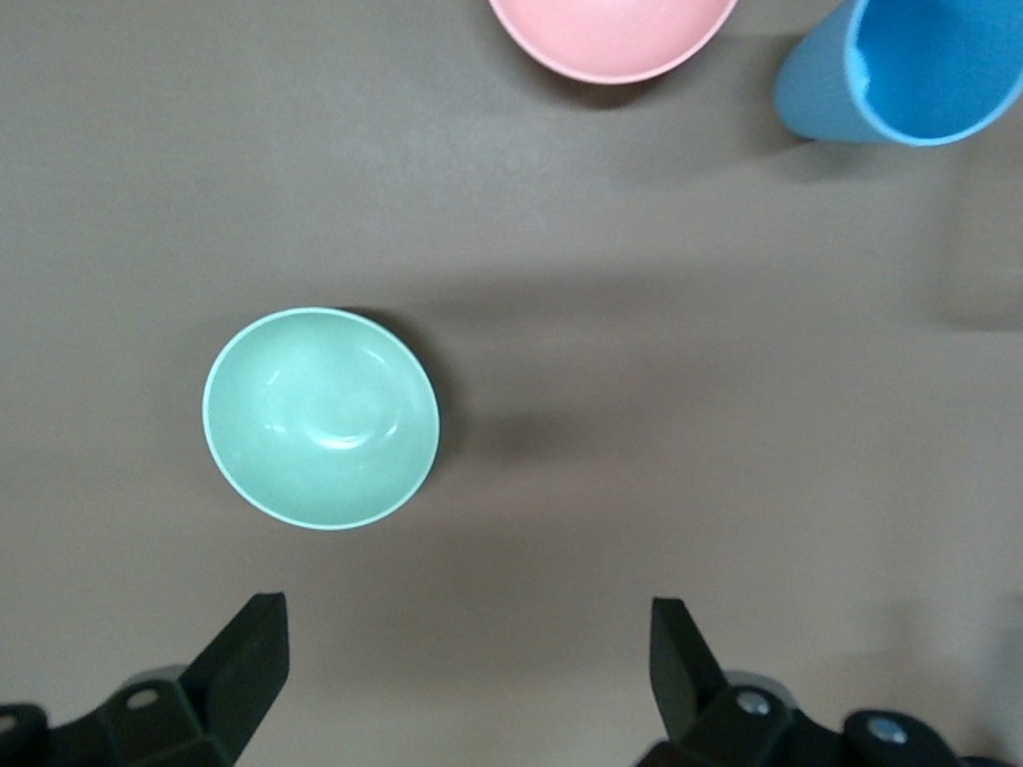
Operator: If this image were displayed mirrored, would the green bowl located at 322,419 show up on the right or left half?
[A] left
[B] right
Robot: B
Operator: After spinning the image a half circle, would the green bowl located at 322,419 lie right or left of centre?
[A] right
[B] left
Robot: A
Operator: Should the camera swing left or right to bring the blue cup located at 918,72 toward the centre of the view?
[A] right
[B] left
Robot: A
